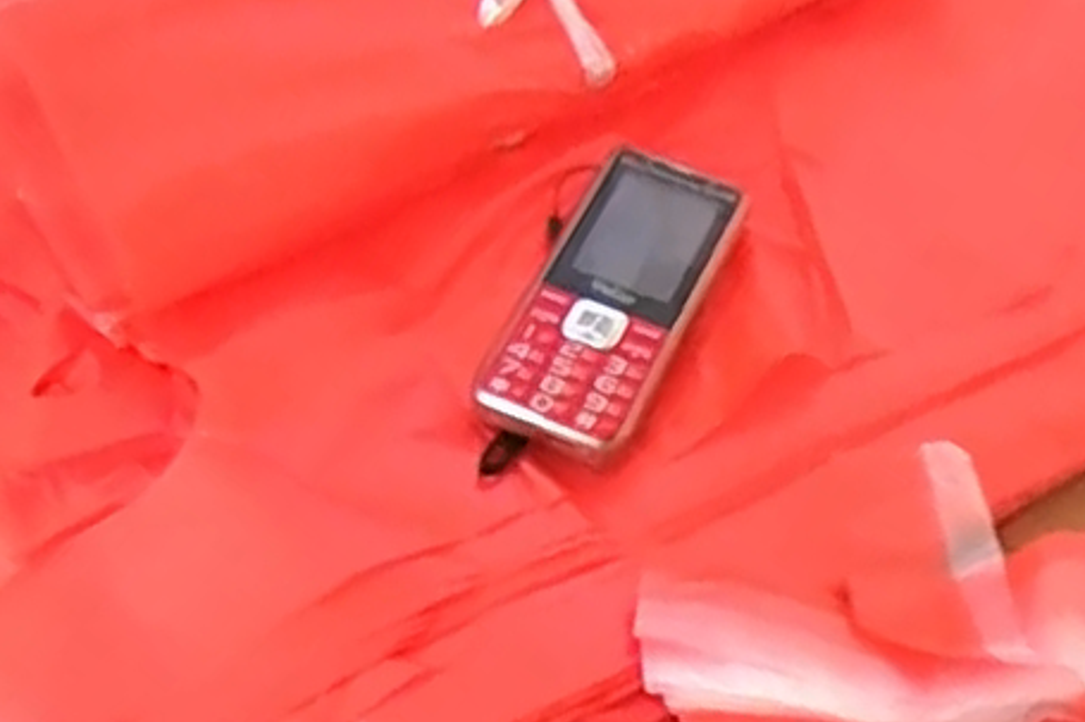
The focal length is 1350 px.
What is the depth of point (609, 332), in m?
0.46
